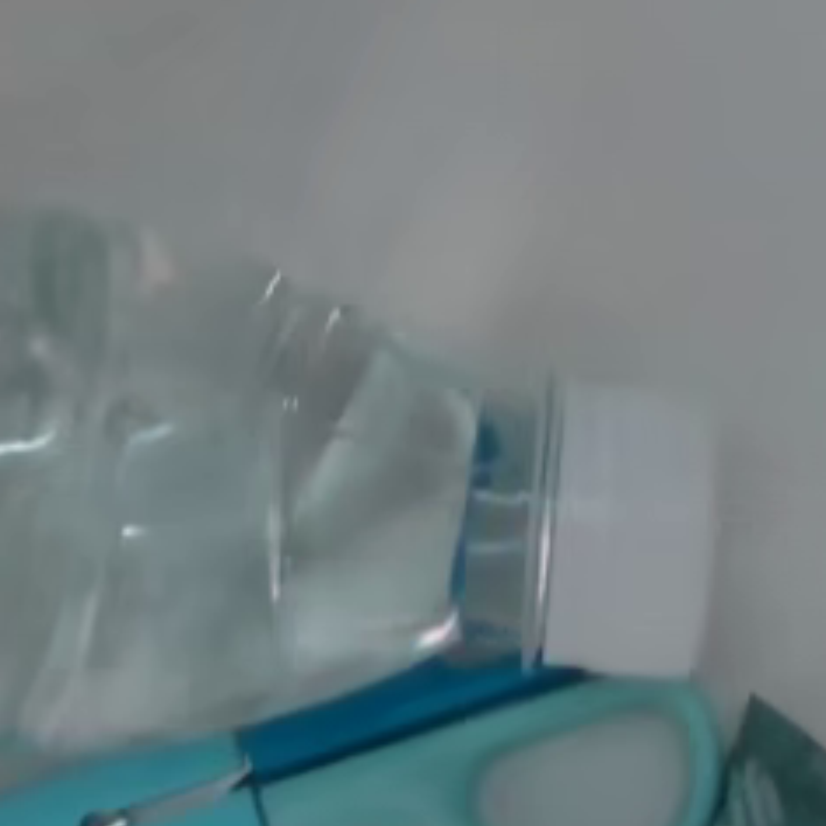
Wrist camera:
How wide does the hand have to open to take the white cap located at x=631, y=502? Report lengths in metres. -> 0.017 m.
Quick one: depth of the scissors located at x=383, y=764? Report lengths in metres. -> 0.248 m.
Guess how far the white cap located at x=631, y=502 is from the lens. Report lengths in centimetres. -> 22.5 cm.
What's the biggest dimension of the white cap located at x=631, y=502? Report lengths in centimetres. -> 3.0 cm.
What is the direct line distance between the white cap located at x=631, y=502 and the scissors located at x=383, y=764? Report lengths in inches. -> 1.9 in.
